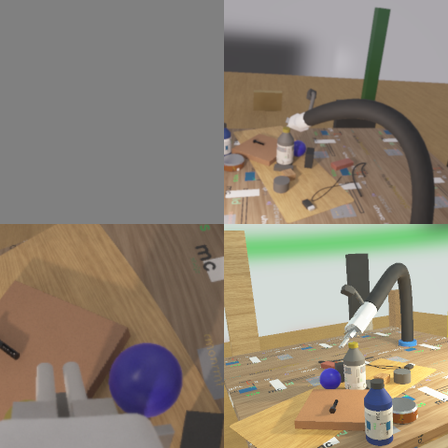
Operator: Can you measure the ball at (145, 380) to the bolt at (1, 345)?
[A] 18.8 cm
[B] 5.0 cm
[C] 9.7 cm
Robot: A
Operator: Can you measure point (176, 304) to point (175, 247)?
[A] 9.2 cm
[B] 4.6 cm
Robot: A
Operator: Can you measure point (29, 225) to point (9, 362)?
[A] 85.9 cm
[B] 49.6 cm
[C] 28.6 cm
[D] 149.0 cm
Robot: D
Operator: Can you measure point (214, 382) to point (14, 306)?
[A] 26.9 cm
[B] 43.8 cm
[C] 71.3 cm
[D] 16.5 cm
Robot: A
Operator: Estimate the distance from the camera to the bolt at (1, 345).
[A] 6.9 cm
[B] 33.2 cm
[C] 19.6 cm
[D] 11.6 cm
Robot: B
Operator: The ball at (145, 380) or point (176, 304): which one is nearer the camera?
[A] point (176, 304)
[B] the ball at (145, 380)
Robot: B
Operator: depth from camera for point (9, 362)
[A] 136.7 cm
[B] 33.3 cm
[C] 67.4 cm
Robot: B
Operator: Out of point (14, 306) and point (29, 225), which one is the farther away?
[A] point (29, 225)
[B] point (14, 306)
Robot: A
